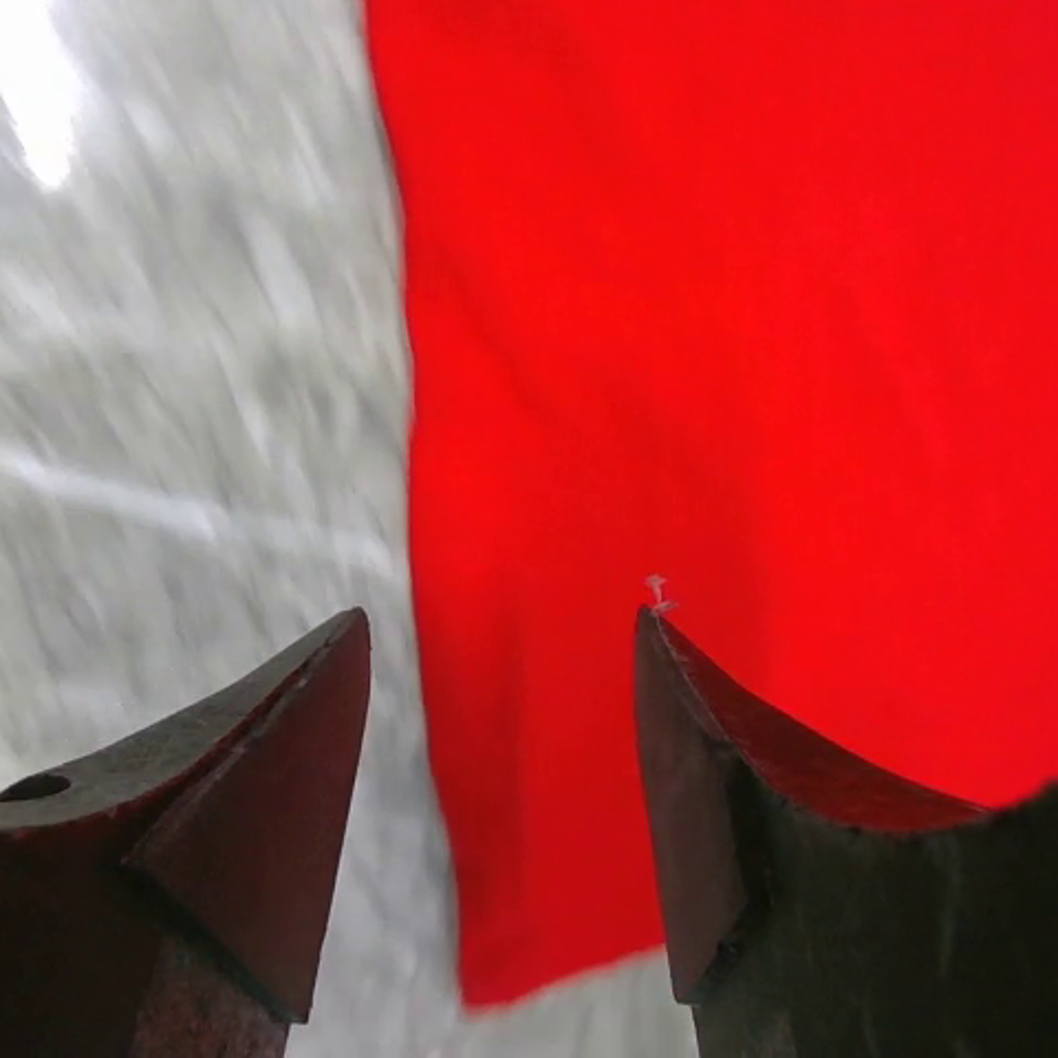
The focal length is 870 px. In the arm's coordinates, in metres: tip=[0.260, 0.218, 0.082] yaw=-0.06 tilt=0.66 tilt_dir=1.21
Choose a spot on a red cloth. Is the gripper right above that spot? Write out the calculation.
Red cloth: at (812, 303)
Where the gripper would land: (446, 531)
Error right in the picture ~ 0.095 m
Error up in the picture ~ 0.055 m
Picture right, in the arm's axes = (cos(yaw), sin(yaw)) = (cos(-0.06), sin(-0.06)) = (0.998, -0.060)
Picture up, in the arm's axes = (-sin(yaw), cos(yaw)) = (0.060, 0.998)
Move = error right * picture right + error up * picture up = 0.095 * (0.998, -0.060) + 0.055 * (0.060, 0.998) = (0.098, 0.049) m
Target = tip + move = (0.260, 0.218) + (0.098, 0.049) = (0.358, 0.267) m
Distance to move = sqrt(0.098**2 + 0.049**2) = 0.110 m
Lined up (within 0.02 m)? 0.110 >= 0.02, so no
